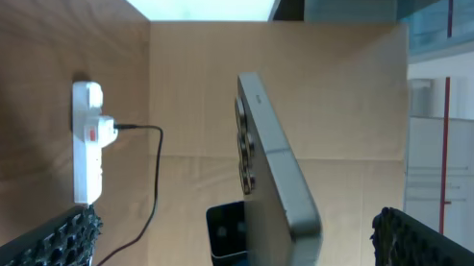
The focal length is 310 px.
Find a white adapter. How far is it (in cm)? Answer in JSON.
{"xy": [94, 132], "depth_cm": 50.6}
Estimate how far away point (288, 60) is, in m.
0.929
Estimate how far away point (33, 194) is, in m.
0.421
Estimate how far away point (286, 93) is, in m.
0.935
